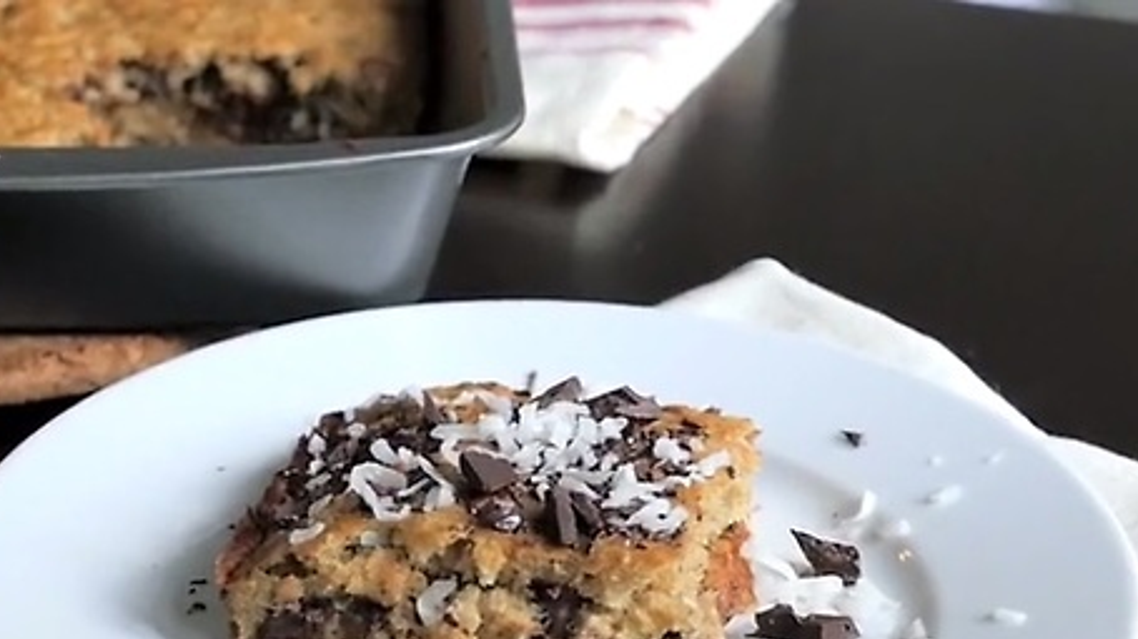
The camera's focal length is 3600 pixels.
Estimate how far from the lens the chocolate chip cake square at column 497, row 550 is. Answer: about 0.57 m
